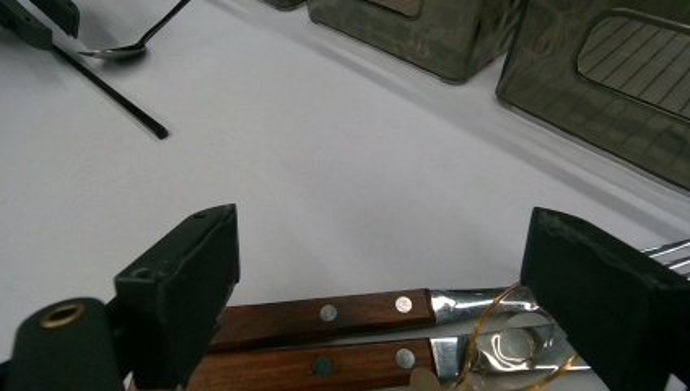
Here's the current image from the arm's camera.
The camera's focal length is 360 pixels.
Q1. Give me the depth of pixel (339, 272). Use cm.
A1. 14.3 centimetres

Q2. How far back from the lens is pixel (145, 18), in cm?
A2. 31.4 centimetres

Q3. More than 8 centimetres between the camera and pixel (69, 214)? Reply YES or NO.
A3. YES

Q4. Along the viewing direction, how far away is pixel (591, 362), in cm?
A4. 7.1 centimetres

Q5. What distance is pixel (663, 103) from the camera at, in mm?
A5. 195 millimetres

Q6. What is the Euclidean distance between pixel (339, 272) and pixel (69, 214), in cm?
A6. 13.8 centimetres

